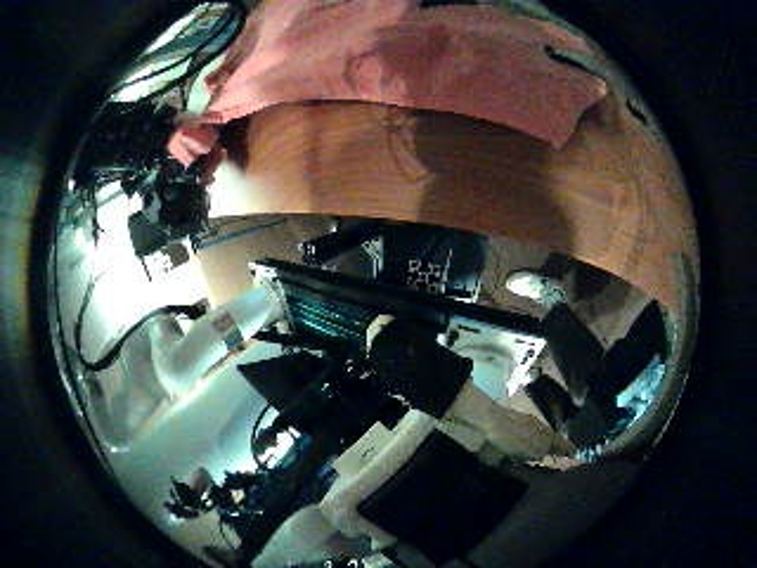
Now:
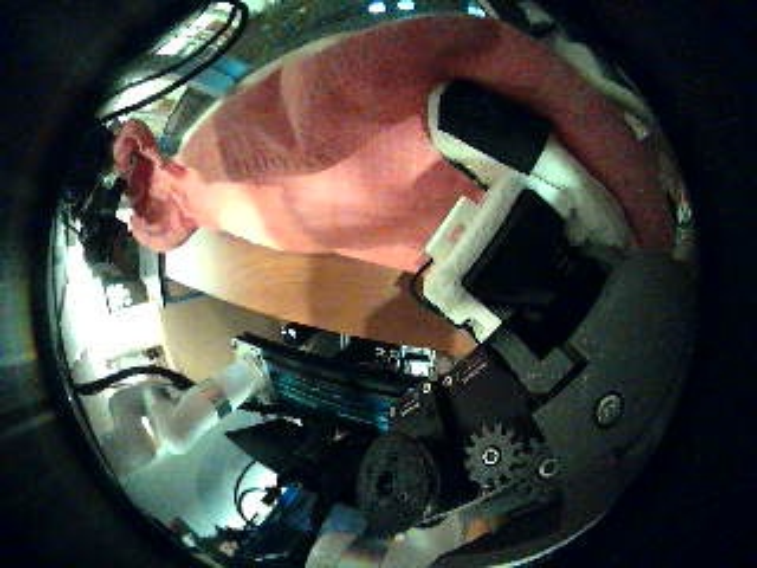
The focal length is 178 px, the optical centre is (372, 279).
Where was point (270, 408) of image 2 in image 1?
[289, 338]
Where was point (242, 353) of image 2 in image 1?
[259, 278]
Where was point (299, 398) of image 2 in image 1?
[317, 326]
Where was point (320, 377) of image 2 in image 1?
[340, 298]
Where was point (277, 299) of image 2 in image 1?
[279, 190]
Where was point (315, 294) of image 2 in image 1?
[321, 166]
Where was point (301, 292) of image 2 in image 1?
[304, 169]
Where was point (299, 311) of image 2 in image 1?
[302, 197]
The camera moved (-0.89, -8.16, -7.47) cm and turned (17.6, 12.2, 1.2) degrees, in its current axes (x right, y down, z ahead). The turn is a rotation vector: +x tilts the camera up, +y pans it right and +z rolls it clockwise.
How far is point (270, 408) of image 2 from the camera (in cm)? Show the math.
In image 1: (289, 338)
Lens distortion: too large to triangulate
Depth by eye: about 39.0 cm
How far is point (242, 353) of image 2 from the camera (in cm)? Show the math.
In image 1: (259, 278)
Lens distortion: too large to triangulate
Depth by eye: about 39.3 cm
